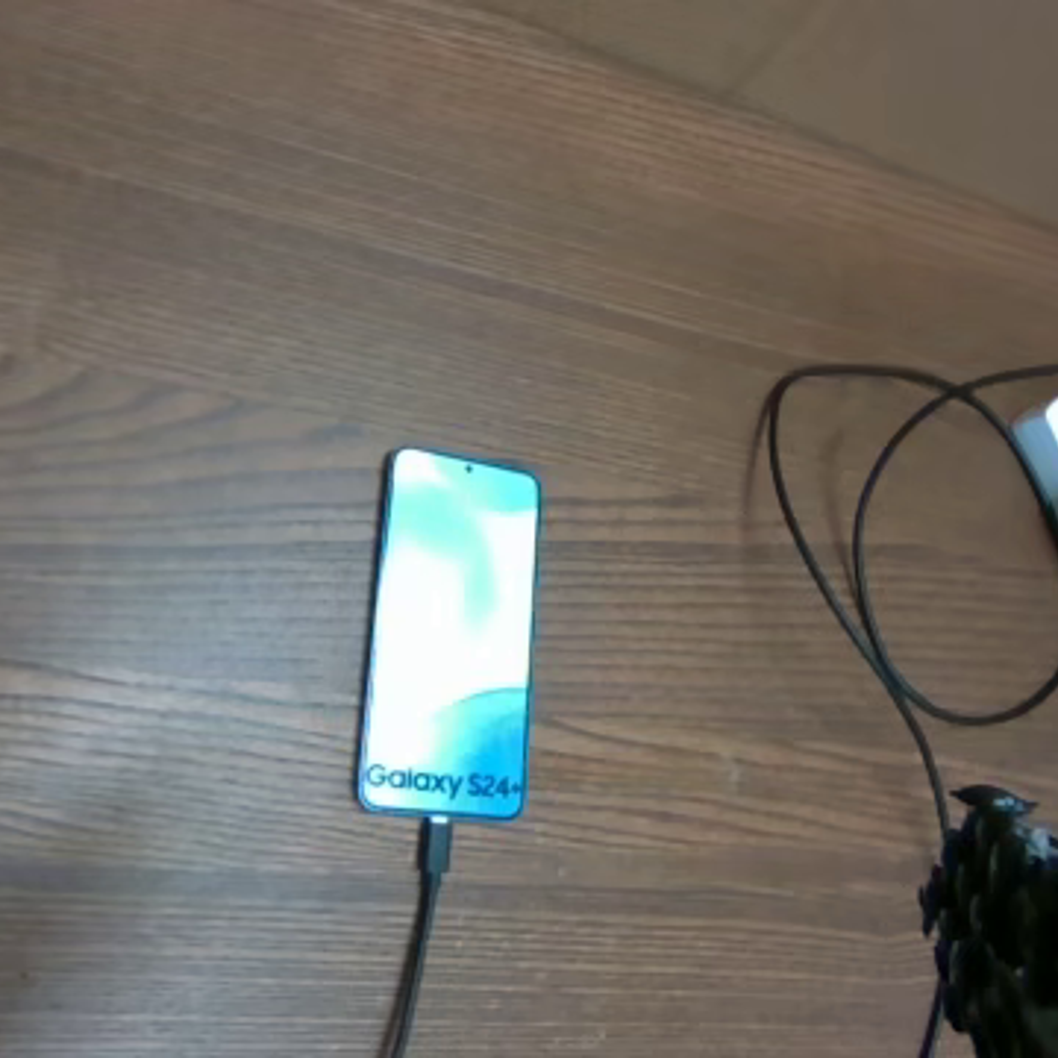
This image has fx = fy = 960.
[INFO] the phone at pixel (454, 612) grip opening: 3 in
